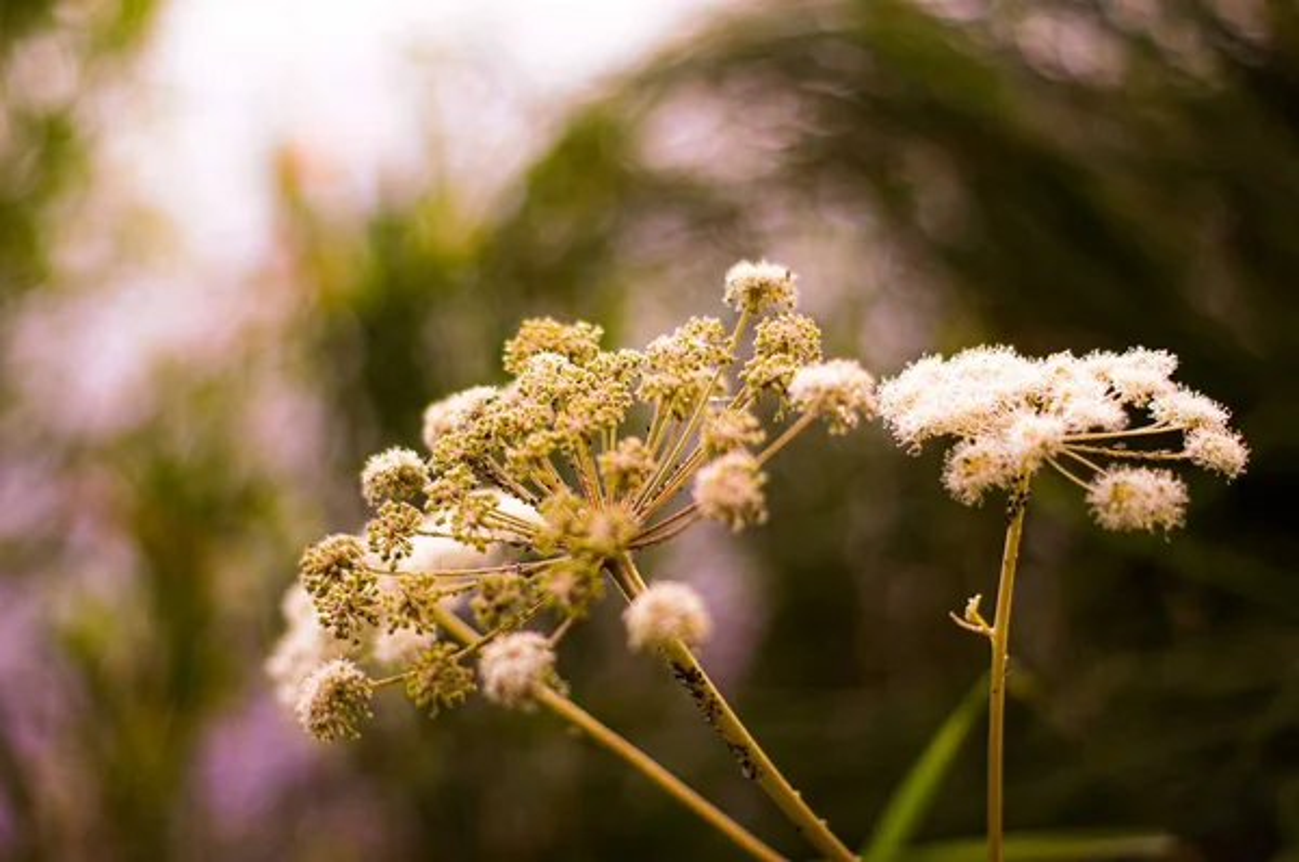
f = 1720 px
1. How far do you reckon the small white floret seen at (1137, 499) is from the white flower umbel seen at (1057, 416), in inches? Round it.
1 in.
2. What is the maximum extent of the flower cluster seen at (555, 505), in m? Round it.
0.12 m.
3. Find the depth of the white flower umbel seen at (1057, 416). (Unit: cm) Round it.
32 cm.
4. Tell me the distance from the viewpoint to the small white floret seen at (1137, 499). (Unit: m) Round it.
0.31 m.
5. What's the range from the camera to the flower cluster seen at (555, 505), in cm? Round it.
30 cm.
